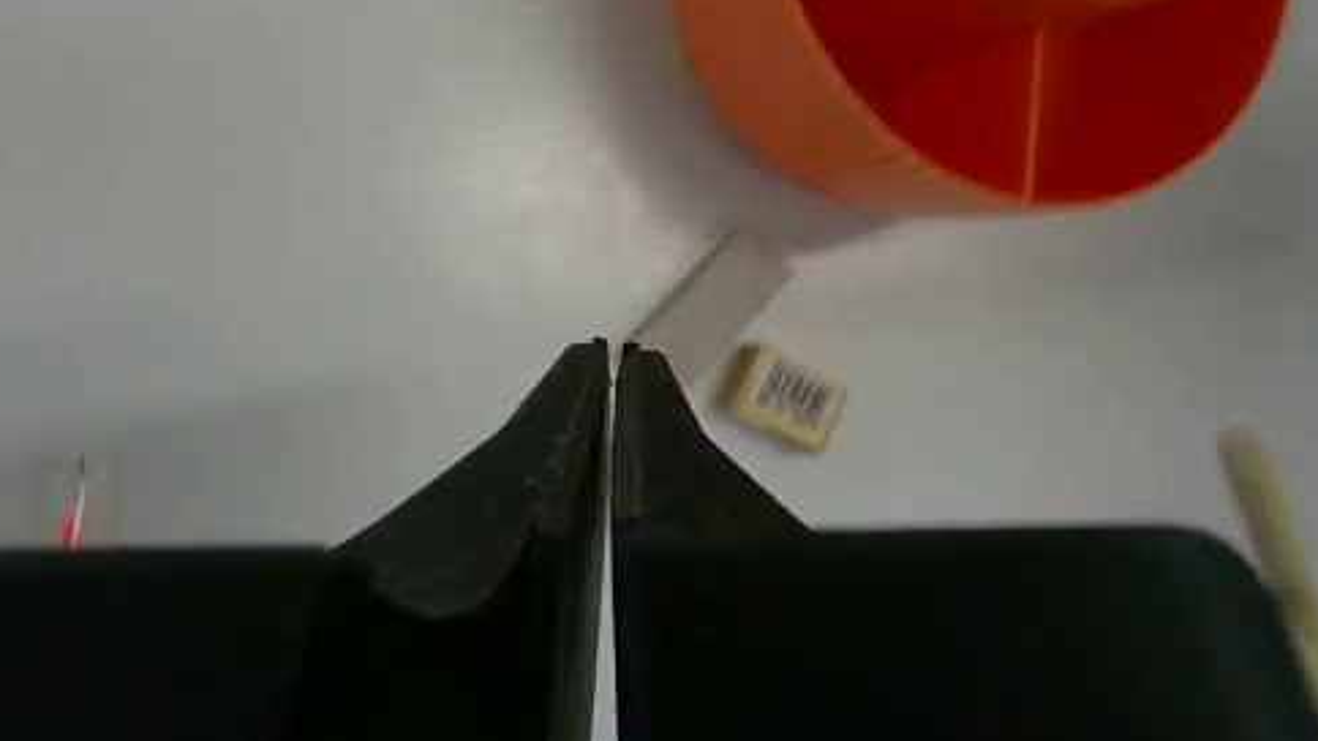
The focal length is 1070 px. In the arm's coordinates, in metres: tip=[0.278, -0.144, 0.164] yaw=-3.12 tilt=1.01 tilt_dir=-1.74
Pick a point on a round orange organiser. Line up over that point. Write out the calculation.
Round orange organiser: at (897, 28)
Where the gripper would land: (468, 358)
Gap right in the picture: about 0.098 m
Gap up in the picture: about 0.083 m
Picture right, in the arm's axes = (cos(yaw), sin(yaw)) = (cos(-3.12), sin(-3.12)) = (-1.000, -0.022)
Picture up, in the arm's axes = (-sin(yaw), cos(yaw)) = (0.022, -1.000)
Move = gap right * picture right + gap up * picture up = 0.098 * (-1.000, -0.022) + 0.083 * (0.022, -1.000) = (-0.096, -0.085) m
New position = tip + move = (0.278, -0.144) + (-0.096, -0.085) = (0.182, -0.229) m
Length of the move = sqrt((-0.096)^2 + (-0.085)^2) = 0.128 m
Lined up before moving (within 0.02 m)? 0.128 >= 0.02, so no
